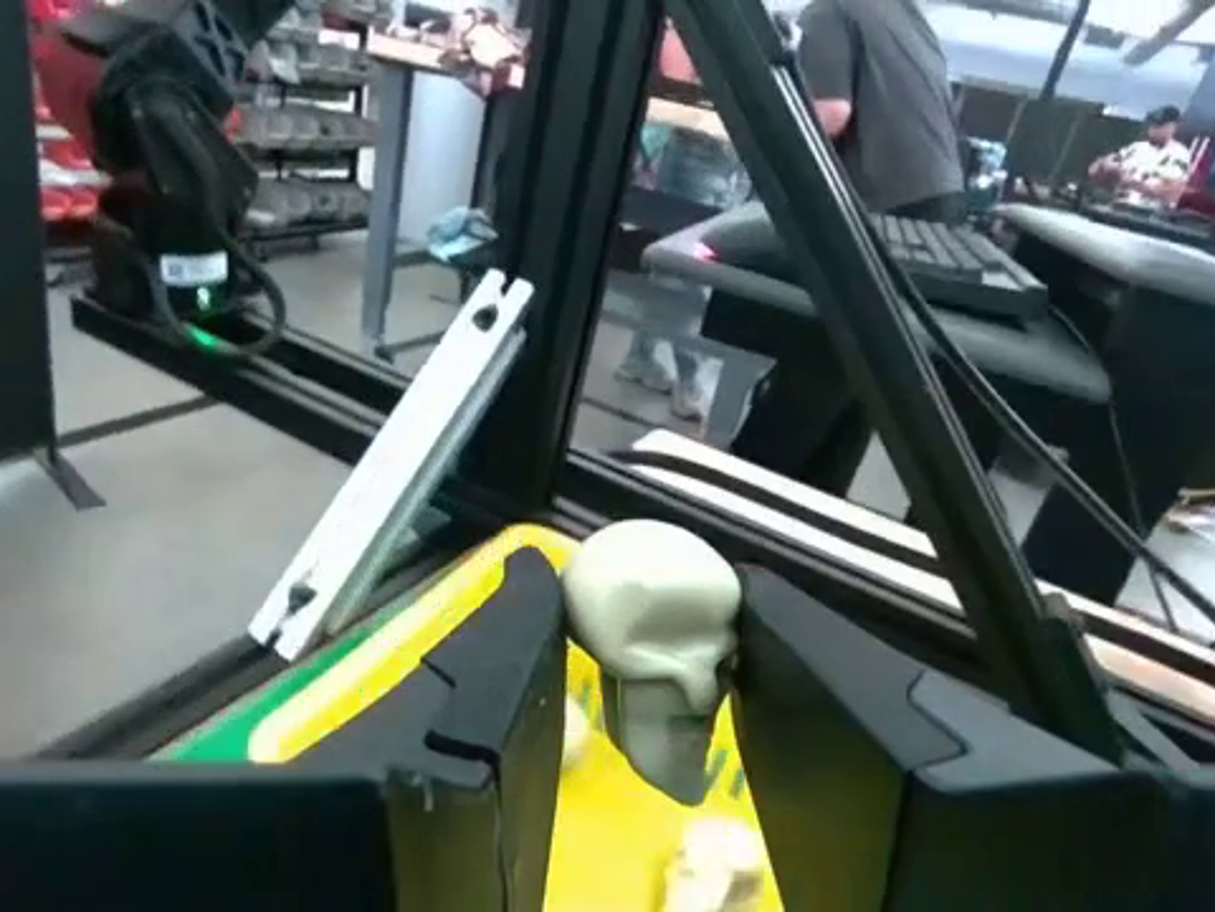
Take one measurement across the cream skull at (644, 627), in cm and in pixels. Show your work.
True size ≈ 3.0 cm
Opposite edges: (620, 749), (666, 523)
Apparent size = √((666 - 620)² + (749 - 523)²) = 231 px
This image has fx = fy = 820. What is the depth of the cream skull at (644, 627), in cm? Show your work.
Depth = focal length · true size / apparent size = 820 · 3.0 / 231 = 10.6 cm
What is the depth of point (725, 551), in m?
0.34
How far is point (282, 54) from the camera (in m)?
2.80
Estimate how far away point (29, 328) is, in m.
1.56
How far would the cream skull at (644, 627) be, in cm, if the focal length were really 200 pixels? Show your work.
Depth = focal length · true size / apparent size = 200 · 3.0 / 231 = 2.6 cm
